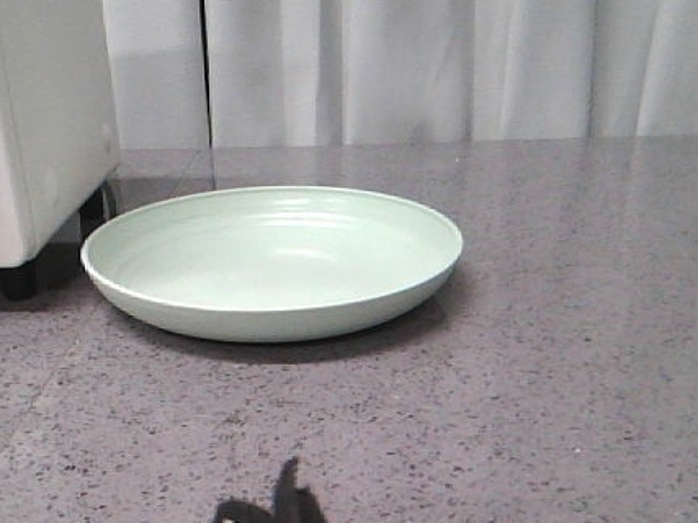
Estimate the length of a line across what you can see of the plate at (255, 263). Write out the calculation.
Real size ~ 18.4 cm
Edge pixels: (84, 263), (453, 263)
Apparent size = 453 - 84 = 369 px
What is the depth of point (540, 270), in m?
0.44
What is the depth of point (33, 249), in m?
0.40
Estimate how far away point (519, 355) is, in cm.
35.3
